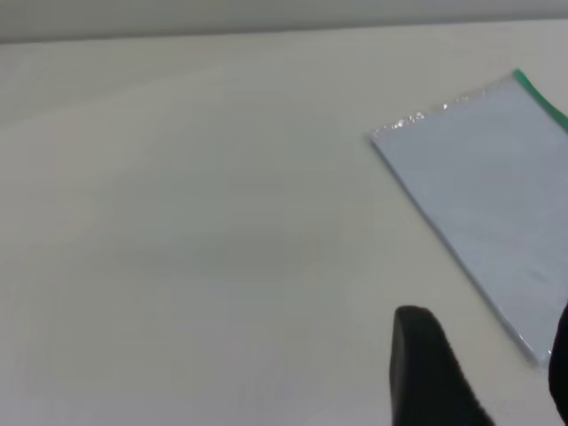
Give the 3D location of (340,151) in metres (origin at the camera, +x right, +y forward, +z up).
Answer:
(0.059, 0.633, 0.080)

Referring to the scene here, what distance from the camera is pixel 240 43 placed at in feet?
2.35

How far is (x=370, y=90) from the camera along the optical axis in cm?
68.3

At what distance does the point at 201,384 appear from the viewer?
495 millimetres

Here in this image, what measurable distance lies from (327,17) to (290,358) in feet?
1.52

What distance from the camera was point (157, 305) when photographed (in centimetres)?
53.1

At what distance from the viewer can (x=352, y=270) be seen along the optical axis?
21.93 inches

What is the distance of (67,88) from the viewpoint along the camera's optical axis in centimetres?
66.8

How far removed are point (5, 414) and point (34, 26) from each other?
0.48 m

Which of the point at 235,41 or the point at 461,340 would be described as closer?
the point at 461,340

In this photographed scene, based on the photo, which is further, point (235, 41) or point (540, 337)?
point (235, 41)

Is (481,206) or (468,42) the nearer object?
(481,206)

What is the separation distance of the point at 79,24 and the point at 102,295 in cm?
38.1

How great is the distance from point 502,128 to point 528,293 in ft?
0.70

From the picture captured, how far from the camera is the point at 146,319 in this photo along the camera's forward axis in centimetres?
52.4

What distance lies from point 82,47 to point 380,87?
0.38m

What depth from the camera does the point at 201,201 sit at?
1.947ft

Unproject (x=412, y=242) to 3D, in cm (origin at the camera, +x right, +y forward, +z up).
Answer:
(12.9, 57.5, -2.5)

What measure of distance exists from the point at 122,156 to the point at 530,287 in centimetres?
45.9

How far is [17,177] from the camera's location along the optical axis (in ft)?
1.97

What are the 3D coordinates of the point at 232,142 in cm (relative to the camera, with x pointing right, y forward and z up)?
(-6.8, 63.6, 9.0)
